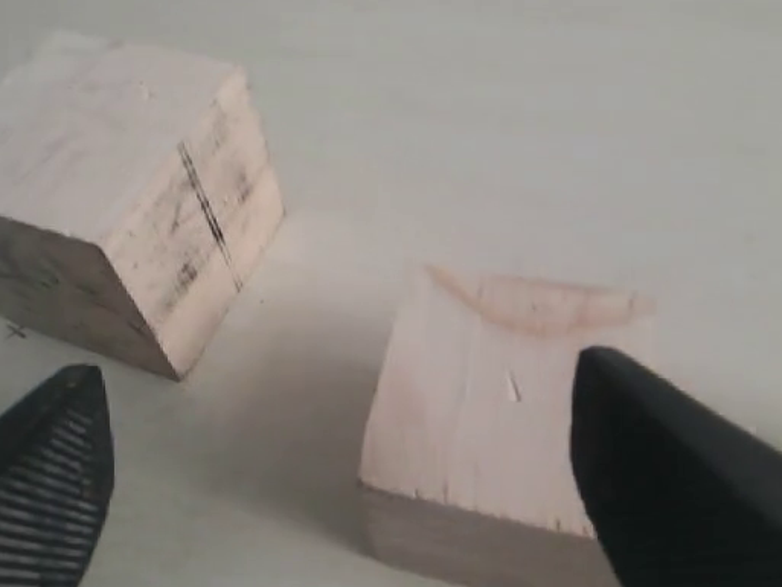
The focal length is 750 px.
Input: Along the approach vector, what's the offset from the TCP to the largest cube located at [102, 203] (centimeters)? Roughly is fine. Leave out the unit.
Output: 9
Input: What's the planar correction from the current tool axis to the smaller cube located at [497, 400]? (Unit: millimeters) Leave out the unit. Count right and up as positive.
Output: (37, -26)
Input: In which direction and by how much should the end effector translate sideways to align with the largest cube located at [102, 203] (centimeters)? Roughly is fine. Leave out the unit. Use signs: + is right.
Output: -6
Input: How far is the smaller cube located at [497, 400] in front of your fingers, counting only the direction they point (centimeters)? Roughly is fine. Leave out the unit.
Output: 4
